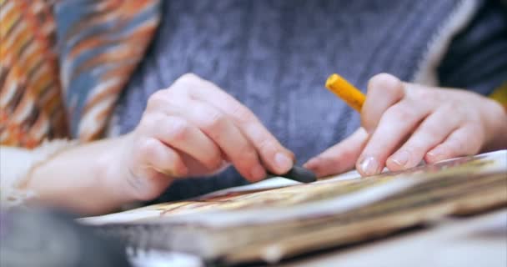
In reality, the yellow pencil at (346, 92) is 1.1 cm wide.
